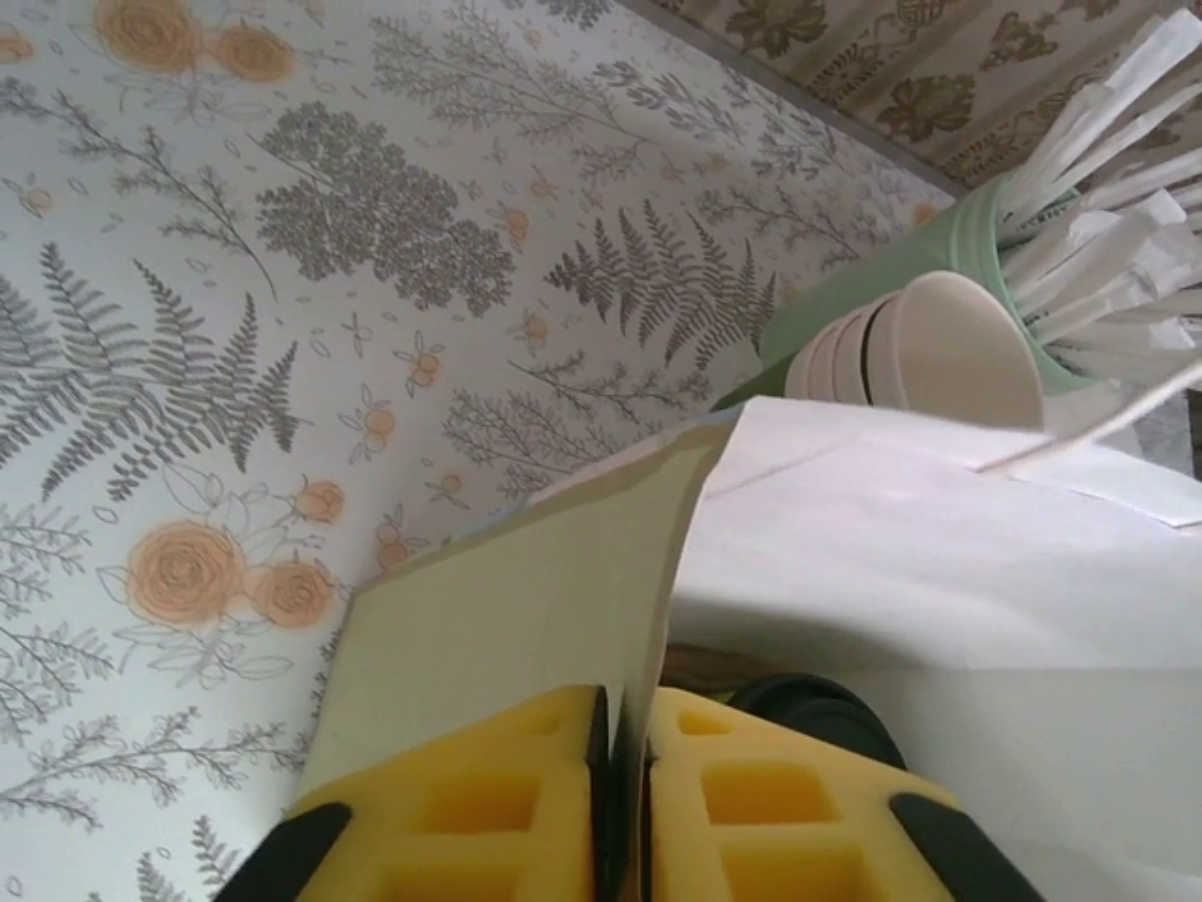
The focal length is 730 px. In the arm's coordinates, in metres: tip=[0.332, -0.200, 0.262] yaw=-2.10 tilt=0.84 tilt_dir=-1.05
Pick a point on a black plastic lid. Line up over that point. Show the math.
Black plastic lid: pixel (802, 703)
Where the gripper would land: (340, 667)
Error right in the picture ≈ 0.138 m
Error up in the picture ≈ -0.013 m
Picture right, in the arm's axes = (cos(yaw), sin(yaw)) = (cos(-2.10), sin(-2.10)) = (-0.505, -0.863)
Picture up, in the arm's axes = (-sin(yaw), cos(yaw)) = (0.863, -0.505)
Move = error right · picture right + error up · picture up = 0.138 · (-0.505, -0.863) + (-0.013) · (0.863, -0.505) = (-0.081, -0.113) m
Goal = tip + move = (0.332, -0.200) + (-0.081, -0.113) = (0.251, -0.313) m
Length of the move = √((-0.081)² + (-0.113)²) = 0.139 m
Lined up before the move (within 0.02 m)? 0.139 ≥ 0.02, so no
